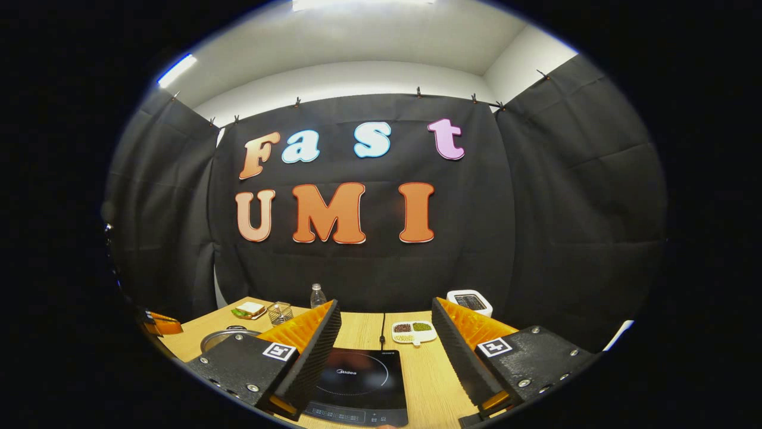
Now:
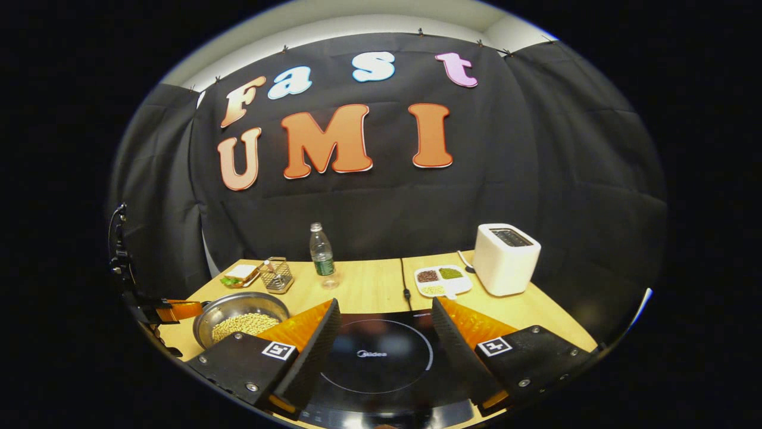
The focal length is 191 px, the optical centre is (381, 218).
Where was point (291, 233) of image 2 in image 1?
[295, 285]
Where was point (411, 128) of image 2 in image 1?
[400, 206]
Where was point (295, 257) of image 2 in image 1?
[298, 304]
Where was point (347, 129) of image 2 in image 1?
[347, 206]
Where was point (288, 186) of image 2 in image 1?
[295, 247]
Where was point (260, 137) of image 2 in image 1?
[274, 199]
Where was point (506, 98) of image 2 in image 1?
[490, 168]
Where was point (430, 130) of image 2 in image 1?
[416, 208]
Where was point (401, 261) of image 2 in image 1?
[384, 315]
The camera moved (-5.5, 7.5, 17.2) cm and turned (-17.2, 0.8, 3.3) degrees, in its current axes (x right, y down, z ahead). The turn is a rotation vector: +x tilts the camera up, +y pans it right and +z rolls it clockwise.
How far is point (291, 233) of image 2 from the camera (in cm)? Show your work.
Match in image 1: (295, 285)
Lens distortion: too large to triangulate
Estimated depth ≈ 78.9 cm
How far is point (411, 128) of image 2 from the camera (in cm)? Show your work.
Match in image 1: (400, 206)
Lens distortion: too large to triangulate
Estimated depth ≈ 67.9 cm
